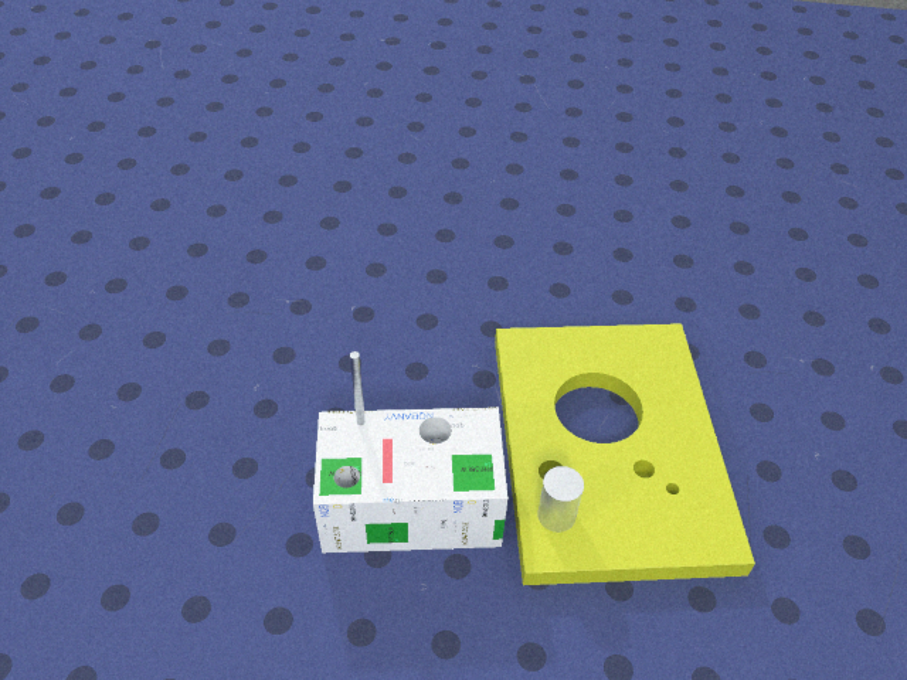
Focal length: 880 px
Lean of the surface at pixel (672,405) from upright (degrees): 90
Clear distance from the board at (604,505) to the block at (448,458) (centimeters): 0.8
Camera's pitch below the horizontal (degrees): 49
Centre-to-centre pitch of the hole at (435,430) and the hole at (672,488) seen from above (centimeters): 12.2
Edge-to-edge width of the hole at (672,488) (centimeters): 0.7
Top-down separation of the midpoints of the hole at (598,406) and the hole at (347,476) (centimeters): 14.7
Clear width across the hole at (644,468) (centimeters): 1.1
